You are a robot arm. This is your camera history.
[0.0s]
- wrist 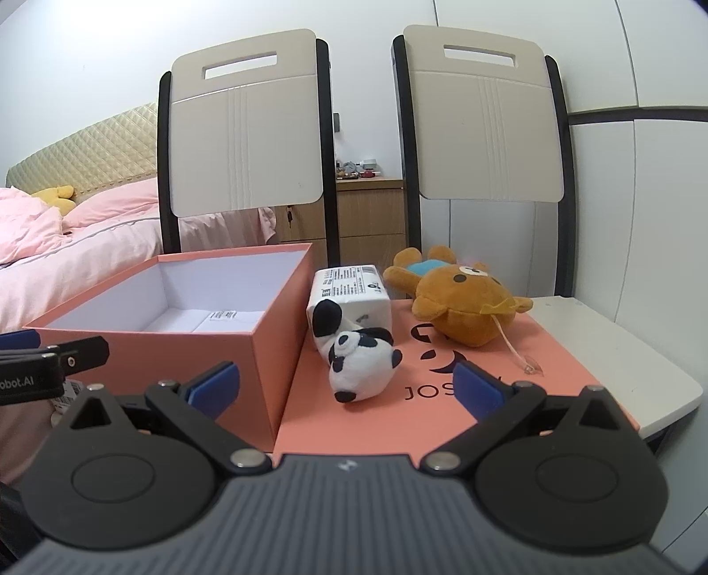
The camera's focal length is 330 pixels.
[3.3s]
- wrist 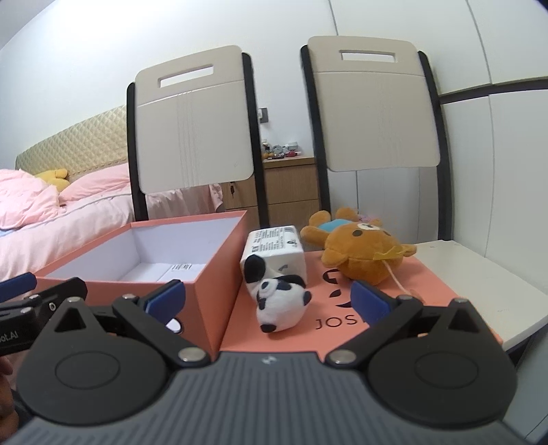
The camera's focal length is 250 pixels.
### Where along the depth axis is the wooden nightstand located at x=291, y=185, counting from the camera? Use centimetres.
Looks like 99.6 cm.

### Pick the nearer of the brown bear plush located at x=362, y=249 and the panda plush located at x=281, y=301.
That would be the panda plush.

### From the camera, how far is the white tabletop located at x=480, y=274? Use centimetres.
I'd say 33.9 cm.

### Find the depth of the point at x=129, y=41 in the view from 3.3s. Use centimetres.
About 120.1 cm.

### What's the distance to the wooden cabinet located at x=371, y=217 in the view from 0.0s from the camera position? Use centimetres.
Somewhere near 98.7 cm.

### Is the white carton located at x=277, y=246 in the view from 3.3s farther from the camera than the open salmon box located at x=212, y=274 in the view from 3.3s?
Yes

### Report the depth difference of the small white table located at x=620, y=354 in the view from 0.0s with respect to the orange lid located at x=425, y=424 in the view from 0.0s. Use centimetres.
It's 9.3 cm deeper.

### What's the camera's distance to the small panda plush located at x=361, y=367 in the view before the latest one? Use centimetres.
I'd say 25.0 cm.

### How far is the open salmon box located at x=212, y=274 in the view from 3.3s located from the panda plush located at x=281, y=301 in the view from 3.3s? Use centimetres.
They're about 8.1 cm apart.

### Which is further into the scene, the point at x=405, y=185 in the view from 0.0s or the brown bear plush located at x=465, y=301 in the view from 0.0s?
It would be the point at x=405, y=185 in the view from 0.0s.

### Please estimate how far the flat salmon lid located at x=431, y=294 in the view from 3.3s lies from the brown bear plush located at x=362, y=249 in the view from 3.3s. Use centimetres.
roughly 11.7 cm

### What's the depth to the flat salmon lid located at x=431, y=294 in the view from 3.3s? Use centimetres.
Estimated at 27.7 cm.

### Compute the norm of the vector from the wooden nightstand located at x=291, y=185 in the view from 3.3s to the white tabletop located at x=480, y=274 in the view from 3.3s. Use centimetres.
About 75.8 cm.

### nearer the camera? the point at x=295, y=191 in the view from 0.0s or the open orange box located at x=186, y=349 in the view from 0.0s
The open orange box located at x=186, y=349 in the view from 0.0s is nearer the lens.

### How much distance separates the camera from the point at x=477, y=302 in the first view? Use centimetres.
It's 31.1 cm away.

